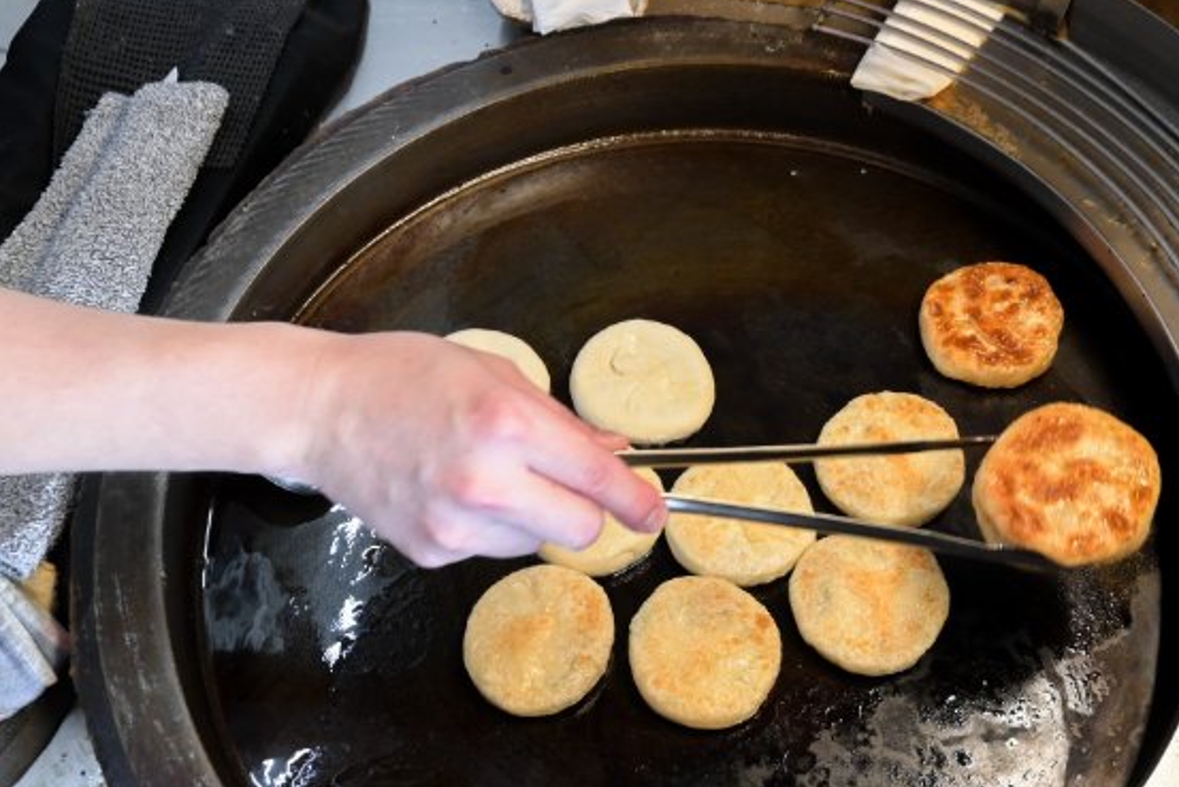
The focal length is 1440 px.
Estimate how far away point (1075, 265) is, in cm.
72.9
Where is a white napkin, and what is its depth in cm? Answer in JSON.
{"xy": [926, 41], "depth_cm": 72.2}
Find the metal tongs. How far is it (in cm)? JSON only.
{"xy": [832, 519], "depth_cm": 59.0}
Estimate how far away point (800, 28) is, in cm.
74.8
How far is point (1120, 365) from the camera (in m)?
0.713
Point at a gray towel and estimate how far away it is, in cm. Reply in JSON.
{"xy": [60, 265], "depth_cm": 70.7}
